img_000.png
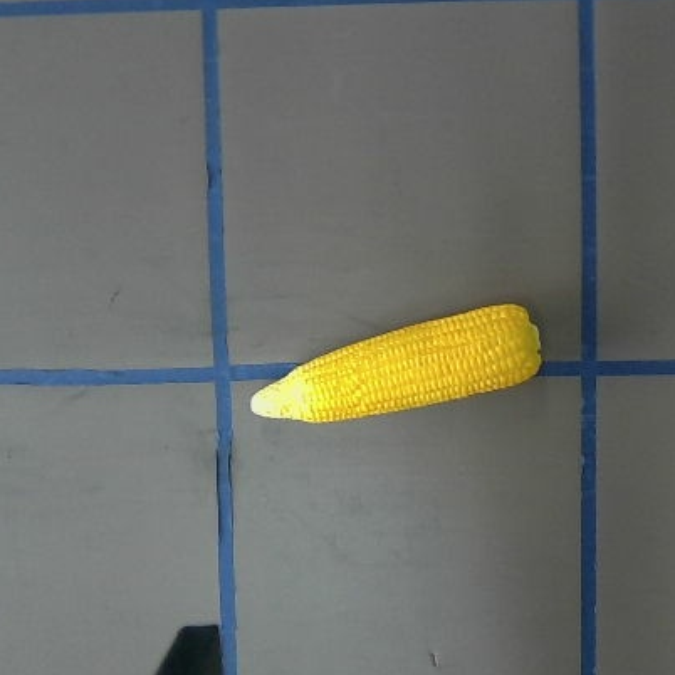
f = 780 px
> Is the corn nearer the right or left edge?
right
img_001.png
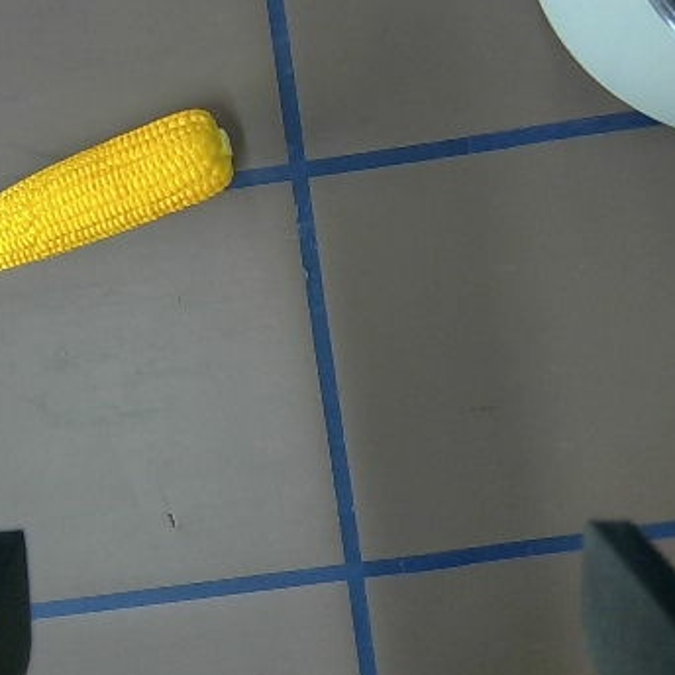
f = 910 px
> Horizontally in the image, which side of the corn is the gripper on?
right
